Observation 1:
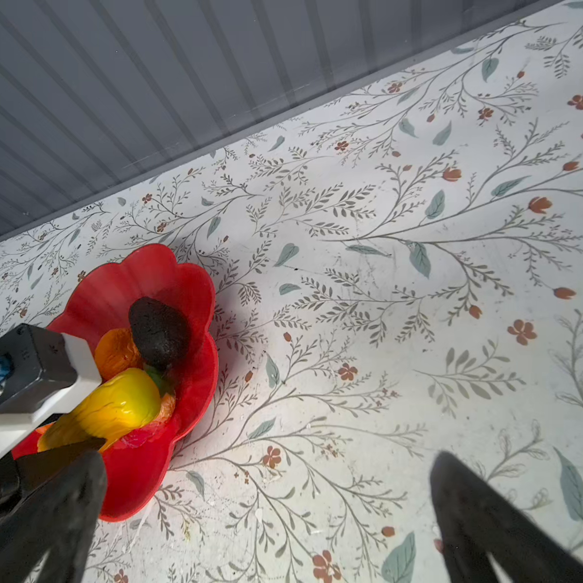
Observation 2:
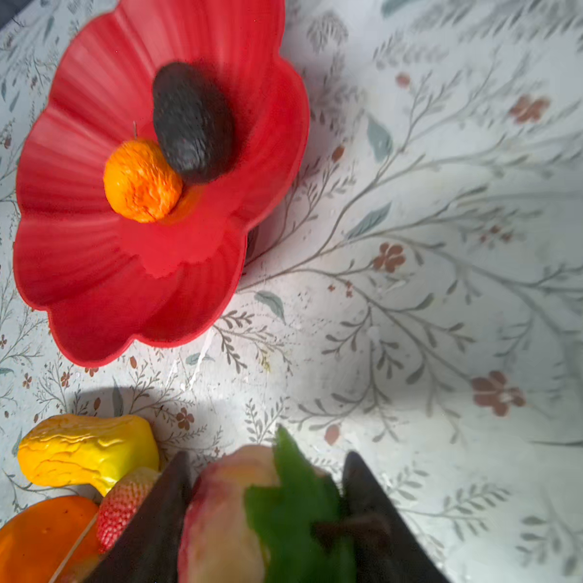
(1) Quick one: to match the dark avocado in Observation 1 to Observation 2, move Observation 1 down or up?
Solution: Up.
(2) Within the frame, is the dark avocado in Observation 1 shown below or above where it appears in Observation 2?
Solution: Below.
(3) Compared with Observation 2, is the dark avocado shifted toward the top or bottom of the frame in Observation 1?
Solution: Bottom.
